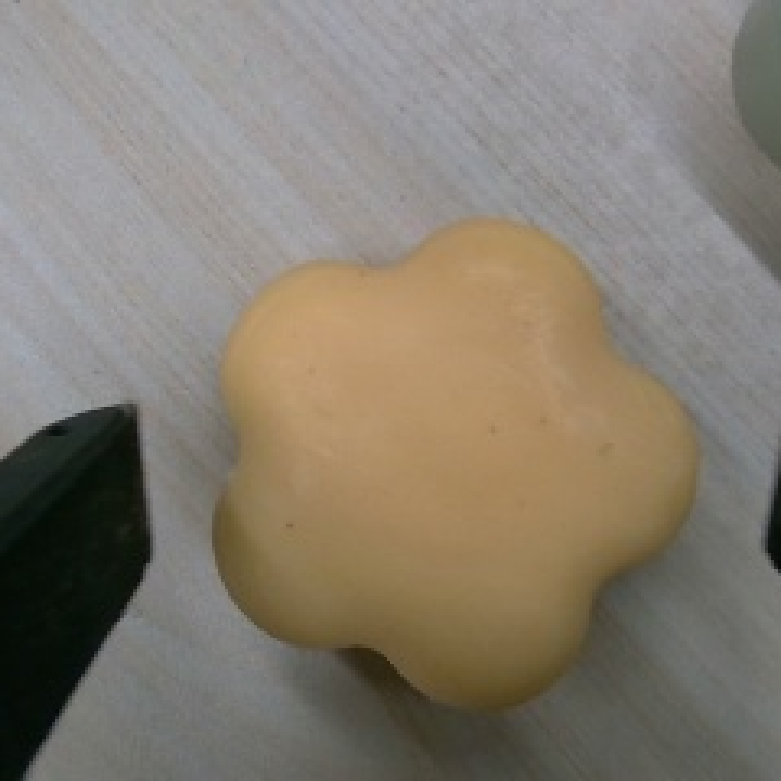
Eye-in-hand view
(1) What's the actual width across the orange flower-shaped soap? Answer in a sentence.
Solution: For the orange flower-shaped soap, the width is 5.9 cm.
(2) How far does the camera sit from the orange flower-shaped soap? Answer in a sentence.
Solution: The scene depth at the orange flower-shaped soap is 8.8 cm.
